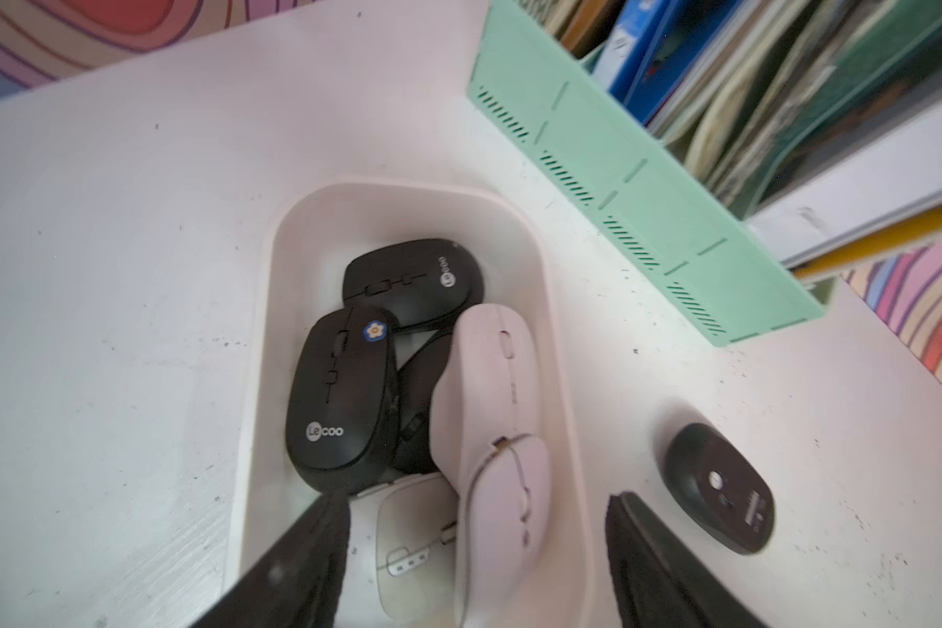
Query: Euclidean distance, fingertips → the blue sticker?
A. 13.9cm
B. 50.8cm
C. 97.3cm
D. 26.5cm
Result: A
Query: How far in front of the tool tip does the slim white mouse at 483,406 sit along the gripper's axis, ignoring sideways offset?
A. 8.5cm
B. 5.1cm
Result: A
